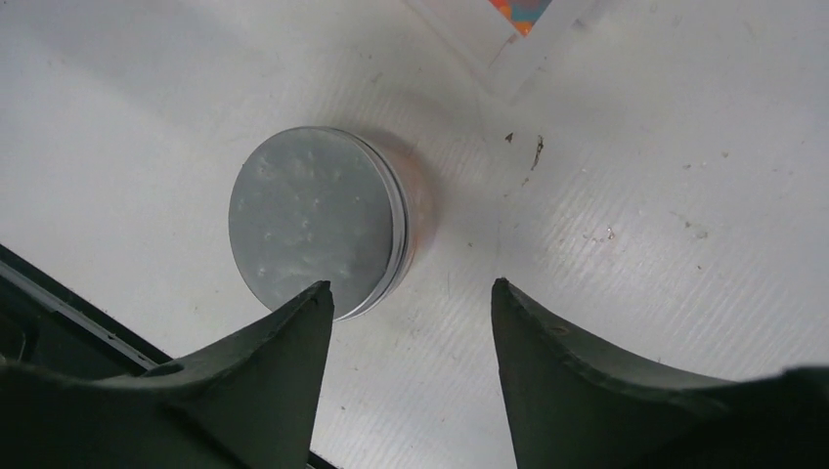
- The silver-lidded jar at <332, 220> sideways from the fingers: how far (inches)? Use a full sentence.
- For the fingers to line up with the silver-lidded jar at <332, 220>, the hand should shift 1.3 inches to the left.
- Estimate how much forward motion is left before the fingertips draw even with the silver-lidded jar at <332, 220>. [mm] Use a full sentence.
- Projected onto the approach axis, the distance from the fingertips to the silver-lidded jar at <332, 220> comes to 35 millimetres.
